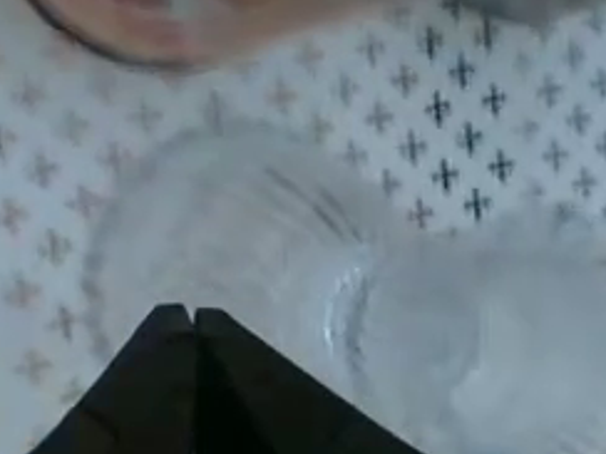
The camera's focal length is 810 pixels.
The estimated distance from the surface at (117, 55) to the surface at (306, 197) is 5.6 centimetres.
Measured from the camera, the farther of the surface at (3, 3) and the surface at (306, 197) is the surface at (306, 197).
The estimated depth of the surface at (93, 264) from the camera is 16.8 centimetres.
Measured point to point, the surface at (247, 105) and the surface at (155, 241) are 3.7 centimetres apart.
The depth of the surface at (117, 55) is 16.0 centimetres.
From the look of it, the surface at (483, 229) is 21.2 centimetres from the camera.
